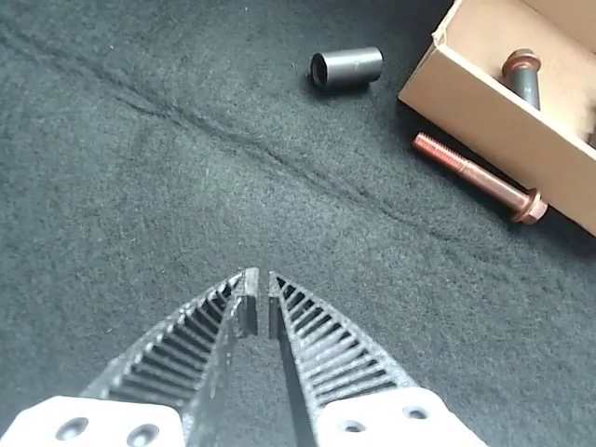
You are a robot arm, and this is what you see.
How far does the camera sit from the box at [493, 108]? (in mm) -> 211
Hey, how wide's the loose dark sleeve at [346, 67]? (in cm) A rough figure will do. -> 2
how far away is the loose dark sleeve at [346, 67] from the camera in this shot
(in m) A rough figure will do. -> 0.22
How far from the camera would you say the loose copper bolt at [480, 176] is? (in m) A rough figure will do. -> 0.23
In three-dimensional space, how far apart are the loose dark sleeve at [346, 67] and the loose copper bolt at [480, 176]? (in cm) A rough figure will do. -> 9
